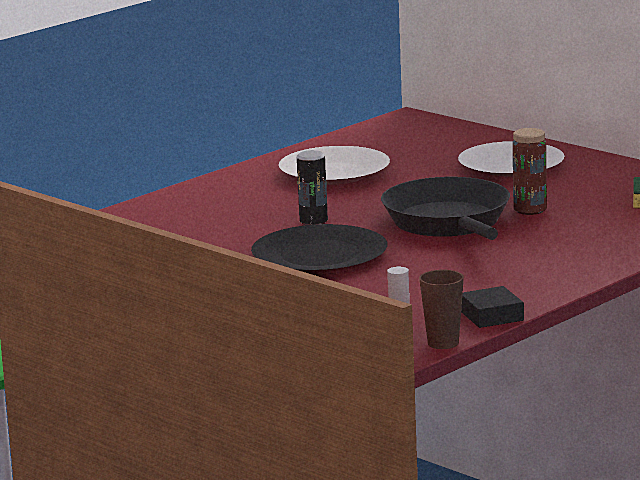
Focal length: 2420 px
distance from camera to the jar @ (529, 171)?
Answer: 447 cm
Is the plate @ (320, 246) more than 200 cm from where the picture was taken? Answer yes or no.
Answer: yes
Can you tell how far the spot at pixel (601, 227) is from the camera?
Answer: 442 cm
